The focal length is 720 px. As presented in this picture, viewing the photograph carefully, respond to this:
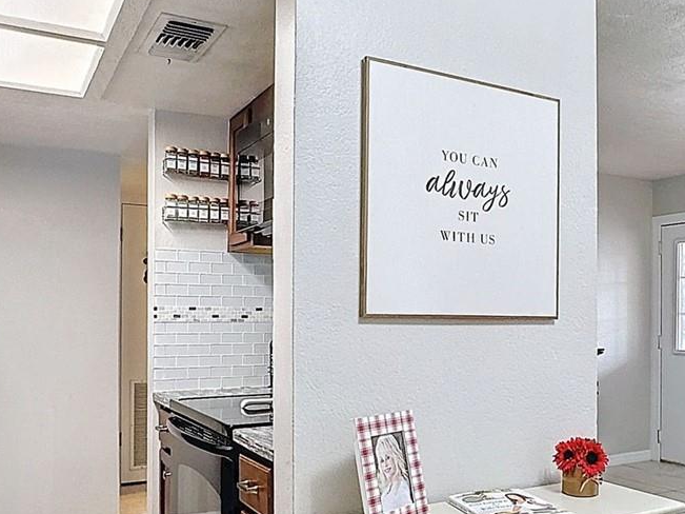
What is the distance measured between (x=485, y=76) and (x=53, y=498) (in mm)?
3417

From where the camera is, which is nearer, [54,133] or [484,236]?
[484,236]

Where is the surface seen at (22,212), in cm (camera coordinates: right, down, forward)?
(-175, -22, 417)

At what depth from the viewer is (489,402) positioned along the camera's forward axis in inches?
78.0

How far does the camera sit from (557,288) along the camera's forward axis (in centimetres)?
210

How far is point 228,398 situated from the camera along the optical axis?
10.3ft

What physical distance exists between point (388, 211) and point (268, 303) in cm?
197

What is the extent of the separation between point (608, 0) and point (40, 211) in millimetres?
3136

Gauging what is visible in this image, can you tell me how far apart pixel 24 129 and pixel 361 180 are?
2.60 meters

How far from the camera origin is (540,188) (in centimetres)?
209

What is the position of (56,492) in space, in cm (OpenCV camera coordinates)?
(-160, 134, 409)

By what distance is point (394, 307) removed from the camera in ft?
6.10

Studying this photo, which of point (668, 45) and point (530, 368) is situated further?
point (668, 45)

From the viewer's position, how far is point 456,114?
6.48 feet

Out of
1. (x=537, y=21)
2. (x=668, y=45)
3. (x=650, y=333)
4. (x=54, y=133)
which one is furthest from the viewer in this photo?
(x=650, y=333)

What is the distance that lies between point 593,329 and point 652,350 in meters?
4.52

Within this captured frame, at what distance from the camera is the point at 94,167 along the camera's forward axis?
14.2ft

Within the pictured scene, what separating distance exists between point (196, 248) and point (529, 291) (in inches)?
78.5

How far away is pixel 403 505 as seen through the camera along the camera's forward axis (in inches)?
65.1

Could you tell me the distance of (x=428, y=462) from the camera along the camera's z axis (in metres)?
1.89

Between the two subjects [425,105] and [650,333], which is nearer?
[425,105]

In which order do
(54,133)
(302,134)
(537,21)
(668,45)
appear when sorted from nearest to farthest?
(302,134)
(537,21)
(668,45)
(54,133)

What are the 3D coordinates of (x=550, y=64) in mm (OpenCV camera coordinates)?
(625, -558, 2148)
